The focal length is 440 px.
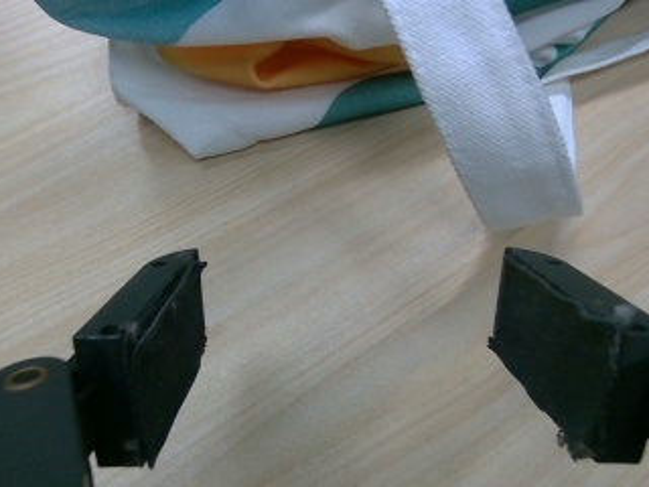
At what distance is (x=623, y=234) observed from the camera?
15.4 cm

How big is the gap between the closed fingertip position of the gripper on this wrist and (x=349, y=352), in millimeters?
33

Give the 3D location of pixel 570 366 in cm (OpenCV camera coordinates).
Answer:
(4.1, 2.0, 7.4)

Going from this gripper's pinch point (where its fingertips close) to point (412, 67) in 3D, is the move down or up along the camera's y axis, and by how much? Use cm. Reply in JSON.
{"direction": "up", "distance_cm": 5.0}

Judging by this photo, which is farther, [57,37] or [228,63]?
[57,37]

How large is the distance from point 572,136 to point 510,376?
98mm

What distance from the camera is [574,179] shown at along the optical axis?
0.114 meters

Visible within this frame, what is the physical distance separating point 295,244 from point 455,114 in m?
0.069

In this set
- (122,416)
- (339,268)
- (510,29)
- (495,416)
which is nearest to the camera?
(122,416)

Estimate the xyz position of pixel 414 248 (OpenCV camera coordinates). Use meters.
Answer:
(0.031, 0.002, 0.151)

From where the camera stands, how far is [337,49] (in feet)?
0.523

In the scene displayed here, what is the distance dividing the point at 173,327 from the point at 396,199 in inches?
4.00

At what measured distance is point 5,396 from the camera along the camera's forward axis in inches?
2.34

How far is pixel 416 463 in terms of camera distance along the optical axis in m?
0.120

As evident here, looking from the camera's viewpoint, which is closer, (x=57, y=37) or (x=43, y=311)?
(x=43, y=311)

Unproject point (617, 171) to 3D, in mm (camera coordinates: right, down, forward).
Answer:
(110, -27, 166)

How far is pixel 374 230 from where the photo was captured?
15.5cm

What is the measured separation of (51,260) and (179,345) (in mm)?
94

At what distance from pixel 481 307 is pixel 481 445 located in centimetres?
4.1

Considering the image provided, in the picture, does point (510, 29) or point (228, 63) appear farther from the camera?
point (228, 63)

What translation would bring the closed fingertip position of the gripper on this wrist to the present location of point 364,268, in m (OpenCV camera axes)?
(0.006, 0.001, 0.034)

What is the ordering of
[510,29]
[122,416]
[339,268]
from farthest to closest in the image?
[339,268]
[510,29]
[122,416]

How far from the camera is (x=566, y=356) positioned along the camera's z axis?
0.074 meters

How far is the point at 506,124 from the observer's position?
0.349ft

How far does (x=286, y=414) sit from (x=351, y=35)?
0.117 metres

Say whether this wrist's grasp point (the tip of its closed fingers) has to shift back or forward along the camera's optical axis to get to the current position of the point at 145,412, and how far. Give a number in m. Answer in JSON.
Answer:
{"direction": "back", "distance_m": 0.045}

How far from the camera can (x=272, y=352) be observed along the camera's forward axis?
13.5cm
